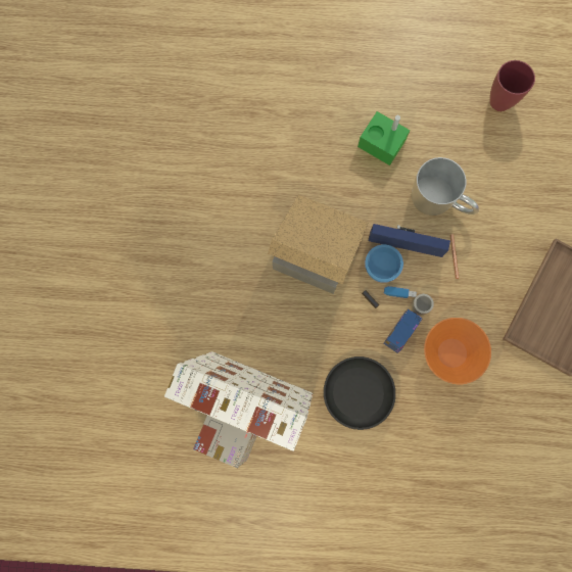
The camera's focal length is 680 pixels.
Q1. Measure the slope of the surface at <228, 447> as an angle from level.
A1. About 0 deg

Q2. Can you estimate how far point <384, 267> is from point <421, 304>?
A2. About 0.081m

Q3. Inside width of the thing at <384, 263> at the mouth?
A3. About 0.050m

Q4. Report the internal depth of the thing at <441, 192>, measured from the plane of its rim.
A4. About 0.064m

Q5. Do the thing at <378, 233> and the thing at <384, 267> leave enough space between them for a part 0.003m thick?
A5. Yes

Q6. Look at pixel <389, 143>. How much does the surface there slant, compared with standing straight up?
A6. About 90 deg

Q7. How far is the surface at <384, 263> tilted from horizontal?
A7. About 0 deg

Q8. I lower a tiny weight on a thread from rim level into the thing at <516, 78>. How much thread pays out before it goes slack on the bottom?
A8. About 0.076m

